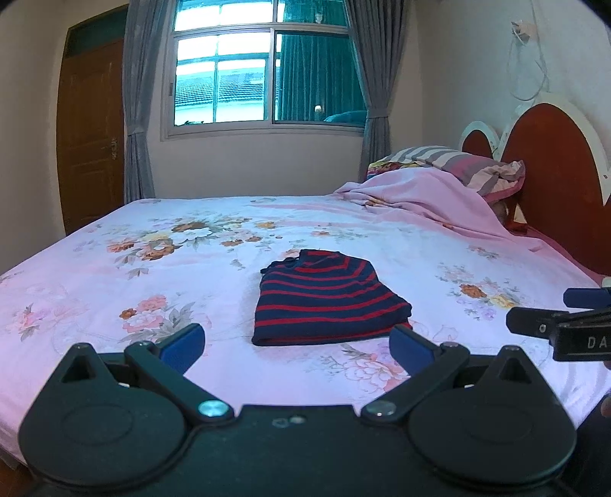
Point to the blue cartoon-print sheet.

I don't see the blue cartoon-print sheet anywhere in the frame.

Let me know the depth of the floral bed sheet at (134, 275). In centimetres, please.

Looks like 55 cm.

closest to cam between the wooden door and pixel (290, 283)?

pixel (290, 283)

